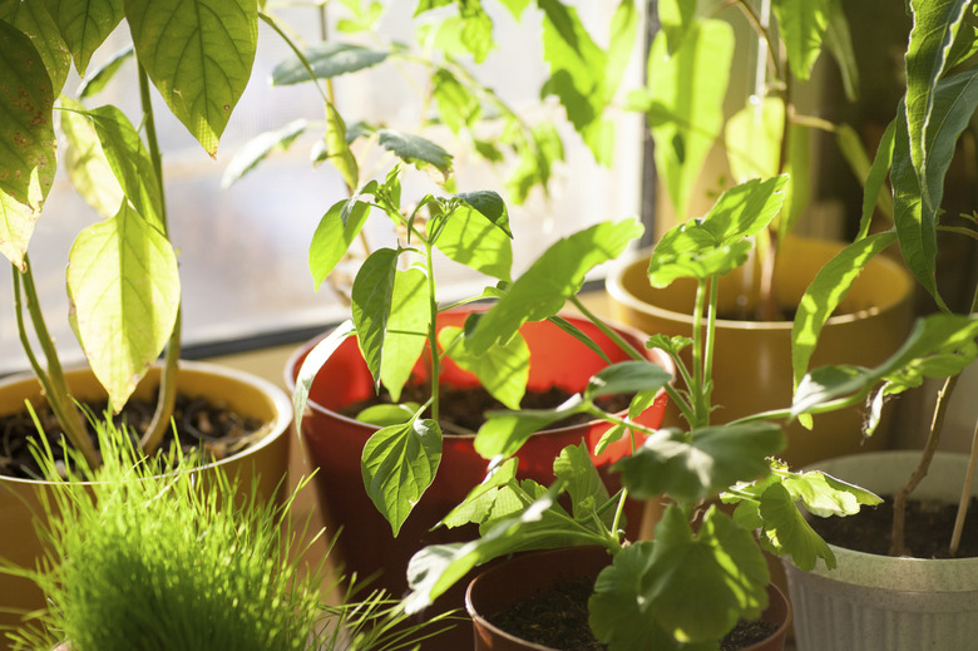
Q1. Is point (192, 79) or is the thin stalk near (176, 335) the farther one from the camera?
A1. thin stalk near (176, 335)

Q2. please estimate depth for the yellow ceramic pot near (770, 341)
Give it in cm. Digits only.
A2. 87.0

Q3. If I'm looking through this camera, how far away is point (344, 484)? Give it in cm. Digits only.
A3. 79.2

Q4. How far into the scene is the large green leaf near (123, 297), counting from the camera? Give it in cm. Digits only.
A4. 74.7

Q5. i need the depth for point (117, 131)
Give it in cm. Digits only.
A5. 72.3

